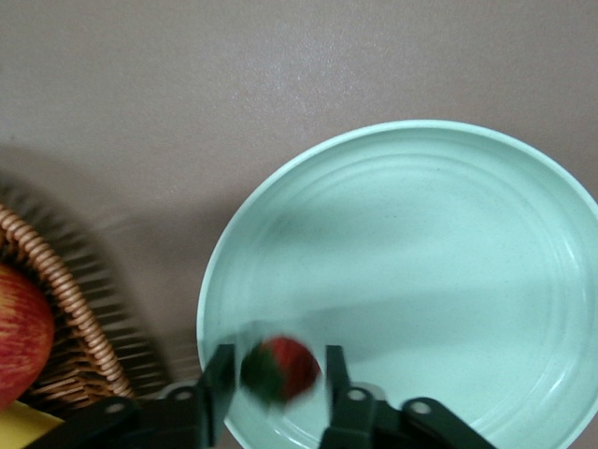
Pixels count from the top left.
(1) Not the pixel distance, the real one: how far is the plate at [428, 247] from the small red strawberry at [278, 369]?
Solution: Best guess: 0.092 metres.
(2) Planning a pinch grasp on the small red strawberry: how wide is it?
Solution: About 0.028 metres.
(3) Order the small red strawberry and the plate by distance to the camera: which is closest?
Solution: That would be the small red strawberry.
